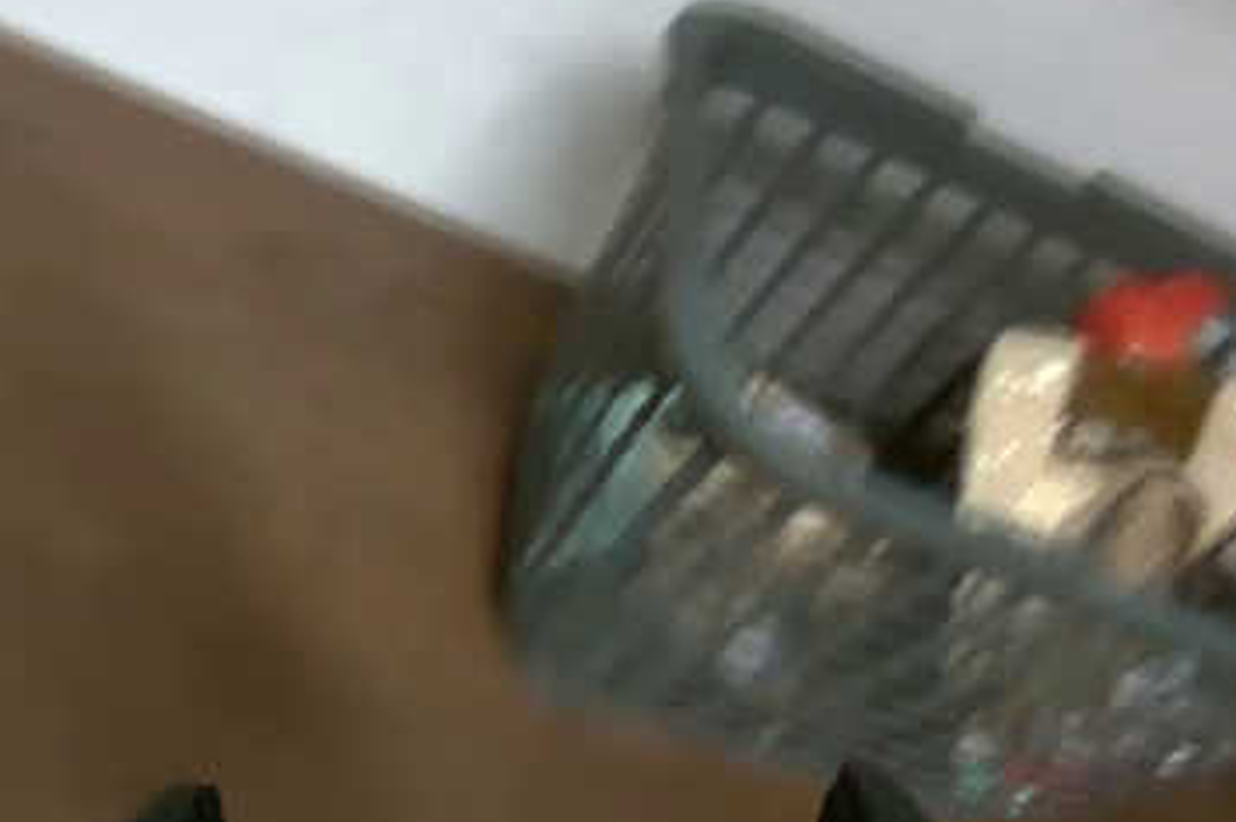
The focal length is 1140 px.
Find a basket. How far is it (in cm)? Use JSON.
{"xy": [768, 599], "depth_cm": 49.1}
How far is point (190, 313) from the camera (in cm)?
68.1
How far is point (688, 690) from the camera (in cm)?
58.2
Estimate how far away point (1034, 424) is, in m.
0.609
